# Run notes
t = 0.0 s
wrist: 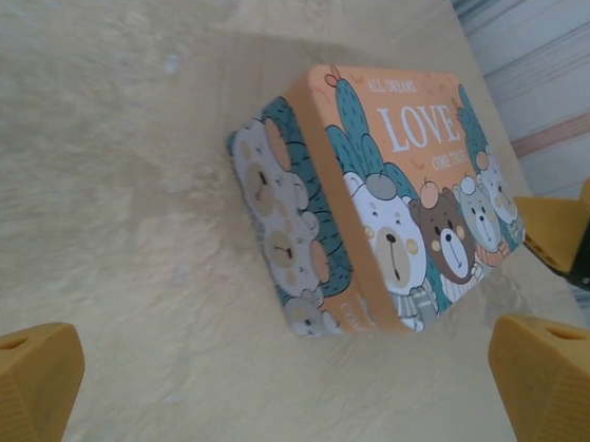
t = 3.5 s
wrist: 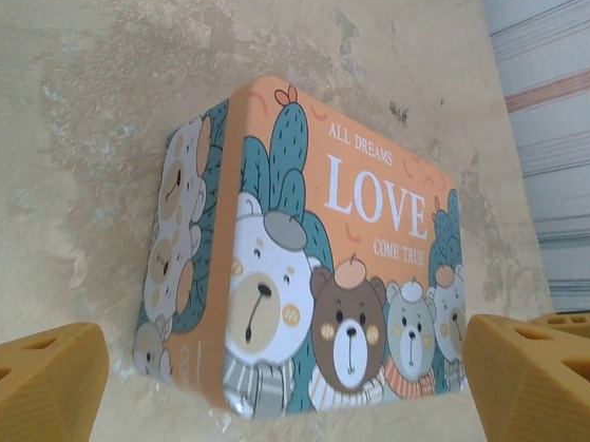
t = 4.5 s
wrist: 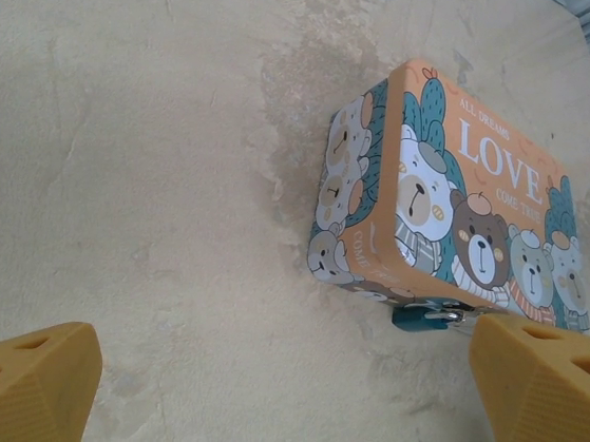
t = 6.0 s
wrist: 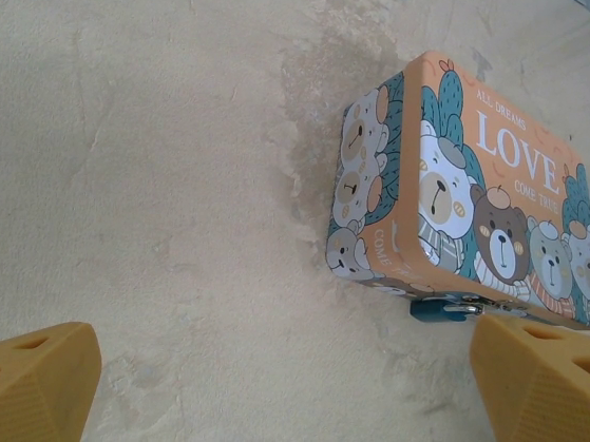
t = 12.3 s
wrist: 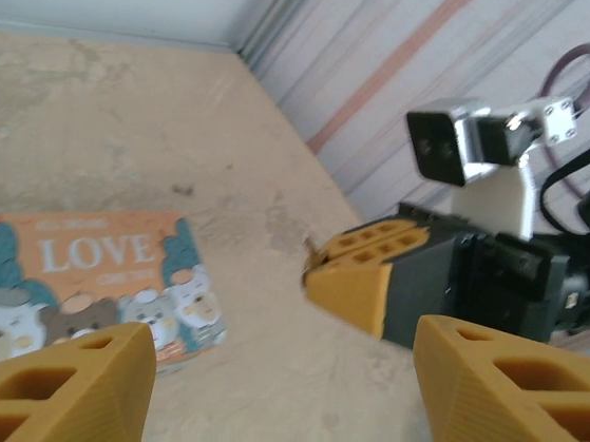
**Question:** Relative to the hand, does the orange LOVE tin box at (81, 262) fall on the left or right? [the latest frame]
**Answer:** left

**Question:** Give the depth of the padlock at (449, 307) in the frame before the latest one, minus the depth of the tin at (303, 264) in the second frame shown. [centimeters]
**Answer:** 9.0 cm

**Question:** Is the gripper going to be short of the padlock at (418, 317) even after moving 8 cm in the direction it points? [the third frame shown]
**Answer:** yep

